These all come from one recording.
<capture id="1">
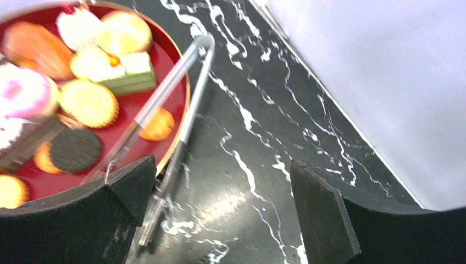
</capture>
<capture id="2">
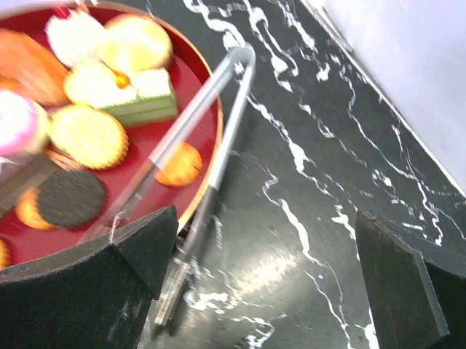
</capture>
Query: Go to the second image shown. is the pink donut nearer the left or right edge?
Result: left
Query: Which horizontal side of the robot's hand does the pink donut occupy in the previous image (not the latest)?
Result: left
